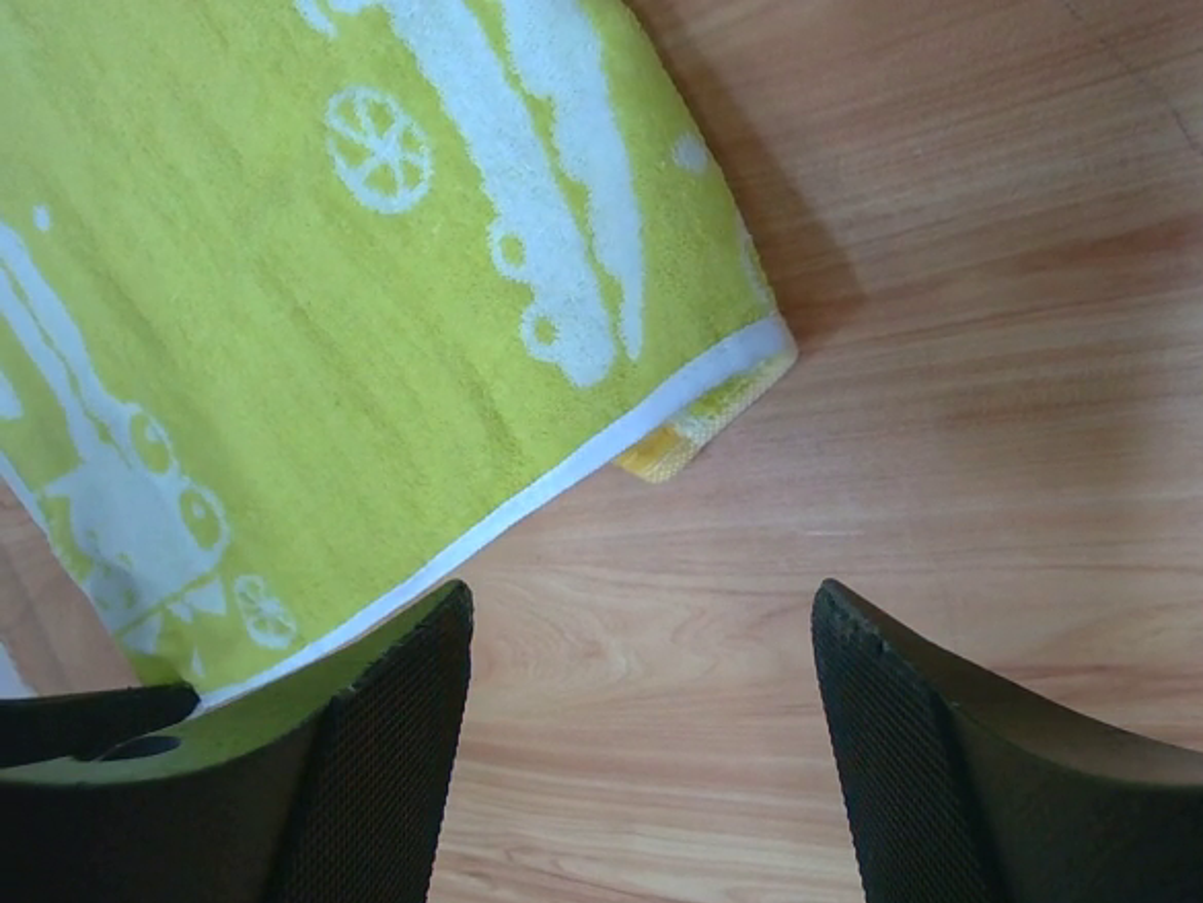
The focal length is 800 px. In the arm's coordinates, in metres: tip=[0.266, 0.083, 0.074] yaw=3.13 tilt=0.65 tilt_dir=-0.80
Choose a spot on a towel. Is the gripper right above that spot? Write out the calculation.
Towel: at (362, 268)
Going straight down, the gripper lands at: (762, 483)
Error right in the picture ≈ -0.126 m
Error up in the picture ≈ 0.045 m
Picture right, in the arm's axes = (cos(yaw), sin(yaw)) = (cos(3.13), sin(3.13)) = (-1.000, 0.012)
Picture up, in the arm's axes = (-sin(yaw), cos(yaw)) = (-0.012, -1.000)
Move = error right · picture right + error up · picture up = -0.126 · (-1.000, 0.012) + 0.045 · (-0.012, -1.000) = (0.125, -0.047) m
New position = tip + move = (0.266, 0.083) + (0.125, -0.047) = (0.391, 0.036) m
Distance to move = √(0.125² + (-0.047)²) = 0.134 m
Lined up (within 0.02 m)? 0.134 ≥ 0.02, so no
